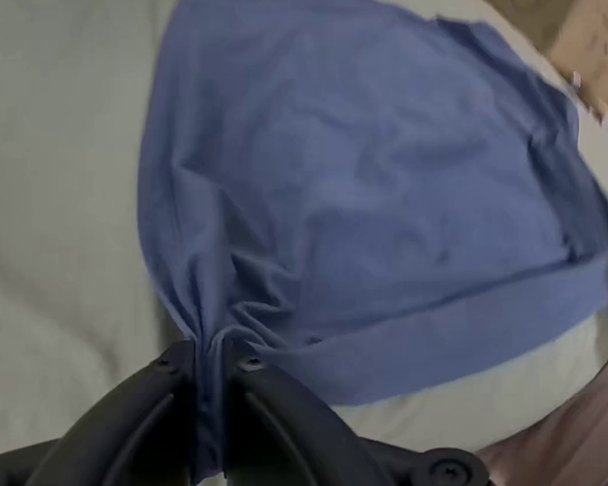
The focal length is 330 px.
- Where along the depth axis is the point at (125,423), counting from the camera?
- 0.060 meters.
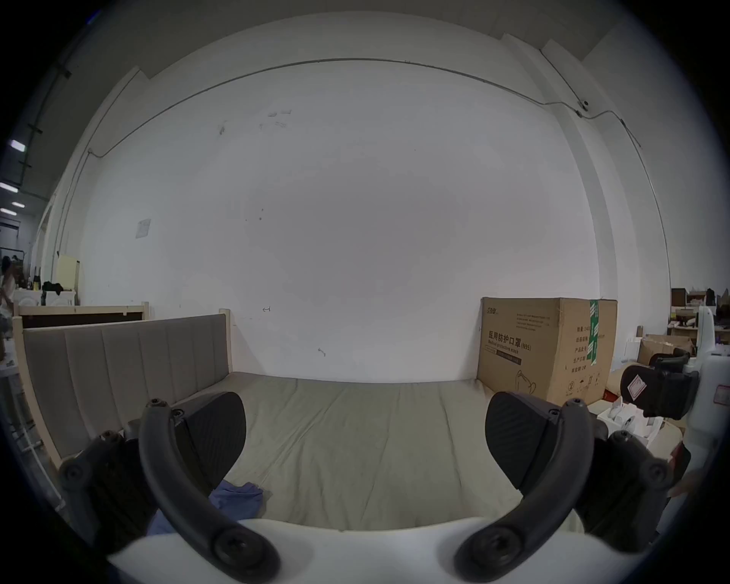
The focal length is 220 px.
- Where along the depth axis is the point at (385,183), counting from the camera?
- 1.192 meters.
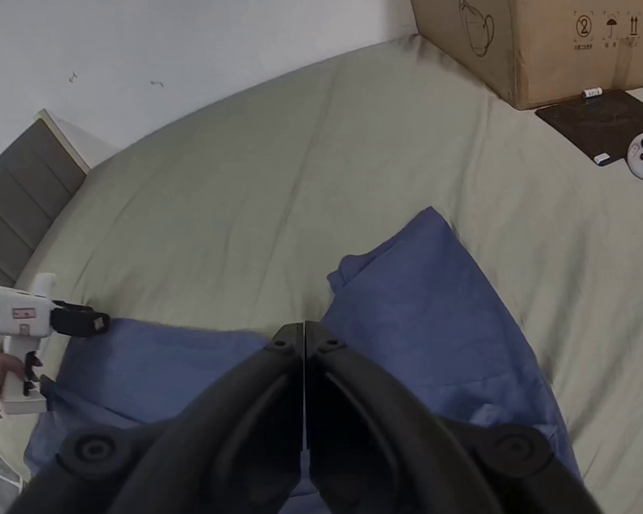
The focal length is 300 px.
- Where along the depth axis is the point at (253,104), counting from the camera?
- 0.771 meters.
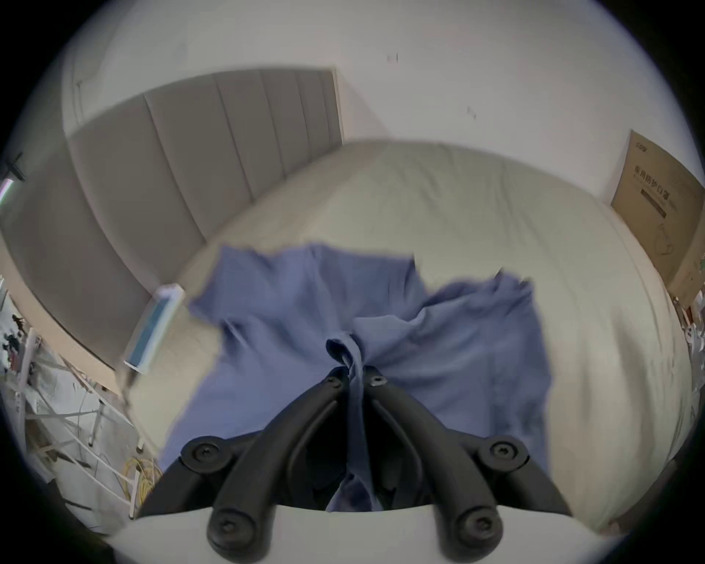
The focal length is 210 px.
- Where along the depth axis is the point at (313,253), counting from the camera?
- 0.259 meters.
